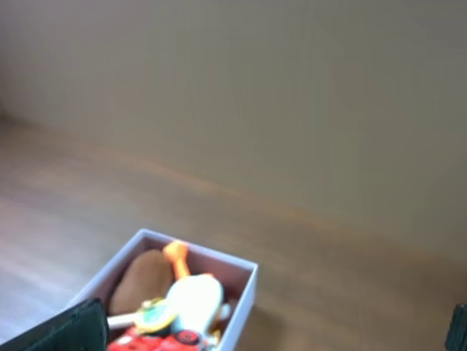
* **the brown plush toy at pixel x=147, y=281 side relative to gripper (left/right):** left
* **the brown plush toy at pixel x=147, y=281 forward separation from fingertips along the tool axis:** 29.8 cm
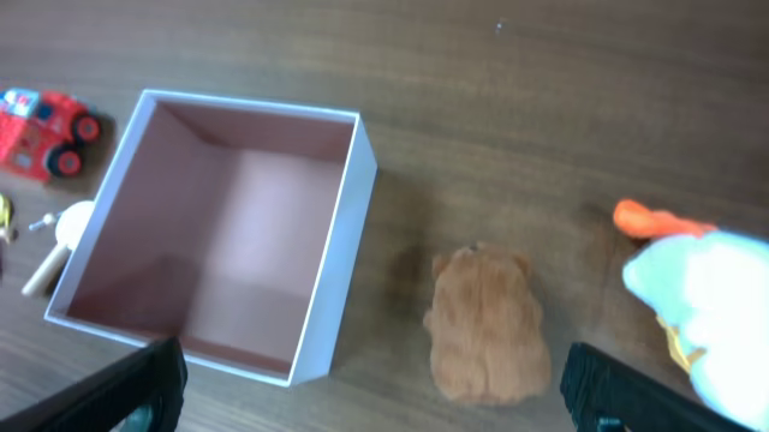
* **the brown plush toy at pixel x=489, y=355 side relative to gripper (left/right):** right
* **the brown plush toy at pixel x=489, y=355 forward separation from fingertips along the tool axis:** 11.3 cm
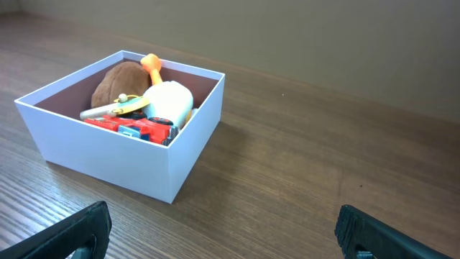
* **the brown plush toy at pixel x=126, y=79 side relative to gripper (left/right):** left
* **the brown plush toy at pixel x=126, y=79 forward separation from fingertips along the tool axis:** 25.6 cm
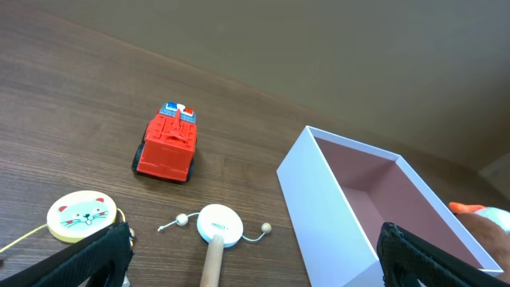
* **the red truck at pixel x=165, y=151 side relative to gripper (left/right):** left
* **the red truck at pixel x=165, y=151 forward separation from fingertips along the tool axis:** 14.9 cm
